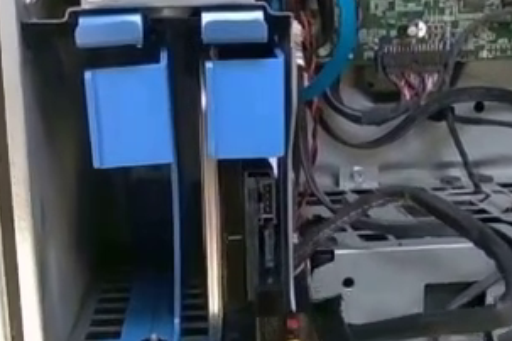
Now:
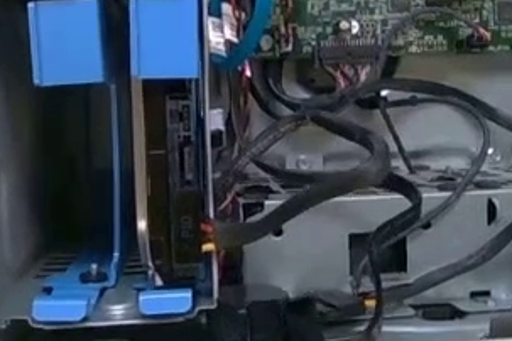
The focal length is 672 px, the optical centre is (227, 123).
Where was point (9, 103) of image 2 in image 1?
[55, 162]
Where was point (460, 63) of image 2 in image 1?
out of view
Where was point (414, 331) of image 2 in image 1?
out of view
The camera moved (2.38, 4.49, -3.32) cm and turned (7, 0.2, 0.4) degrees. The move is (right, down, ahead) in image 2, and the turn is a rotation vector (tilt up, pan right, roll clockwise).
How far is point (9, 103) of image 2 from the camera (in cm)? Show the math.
In image 1: (55, 162)
Lens distortion: small
With the camera's turn undone = (55, 162) rotated by (-7, -0.2, -0.4) degrees = (50, 247)
Parallax in y = 247 - 103 = 144 px
Pixels from centre = 247 - 123 = 124 px
Depth = (focal length * move down - pixels from centre * move ahead) / parallax = (672 * 4.49 - 124 * (-3.32)) / 144 = (3017.28 - (-411.68)) / 144 = 3428.96 / 144 = 23.8 cm
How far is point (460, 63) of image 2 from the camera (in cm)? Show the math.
In image 1: out of view, so can't triangulate
Depth by eye ≈ 37.0 cm
